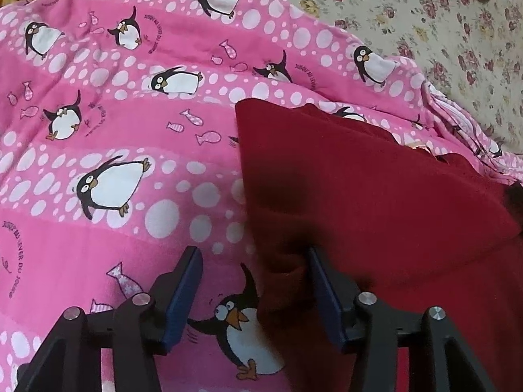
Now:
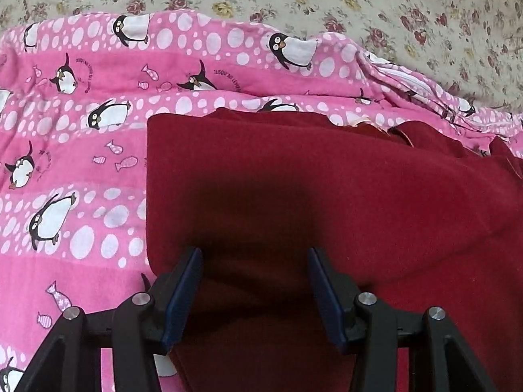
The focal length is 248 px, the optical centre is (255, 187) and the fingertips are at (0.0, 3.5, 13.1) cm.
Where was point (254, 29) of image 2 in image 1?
[343, 36]
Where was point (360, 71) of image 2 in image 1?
[421, 99]
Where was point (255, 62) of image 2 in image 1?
[336, 67]
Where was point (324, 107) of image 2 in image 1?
[386, 124]
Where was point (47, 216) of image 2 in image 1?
[106, 180]
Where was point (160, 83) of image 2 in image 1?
[236, 62]
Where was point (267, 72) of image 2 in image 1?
[344, 79]
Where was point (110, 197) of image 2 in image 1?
[195, 171]
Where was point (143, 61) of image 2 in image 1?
[223, 35]
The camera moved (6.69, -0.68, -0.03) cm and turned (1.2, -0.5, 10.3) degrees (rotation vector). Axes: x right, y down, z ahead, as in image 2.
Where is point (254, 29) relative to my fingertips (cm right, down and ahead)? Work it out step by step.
In image 1: (343, 36)
Lens distortion: too large to triangulate
Estimated depth ≈ 22.1 cm
Right of the camera ≈ -0.1 cm
Down from the camera ≈ -16.6 cm
Offset = (right, down, depth) - fingertips = (-0.1, -16.6, 22.1) - (0.0, 3.5, 13.1) = (-0.1, -20.1, 9.0) cm
Is that point where the fingertips would close? no
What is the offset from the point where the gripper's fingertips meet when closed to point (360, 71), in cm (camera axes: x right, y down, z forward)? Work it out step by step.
In image 1: (421, 99)
Lens distortion: too large to triangulate
Estimated depth ≈ 25.1 cm
Right of the camera ≈ 12.4 cm
Down from the camera ≈ -13.7 cm
Offset = (right, down, depth) - fingertips = (12.4, -13.7, 25.1) - (0.0, 3.5, 13.1) = (12.4, -17.2, 12.0) cm
Is that point where the fingertips would close? no
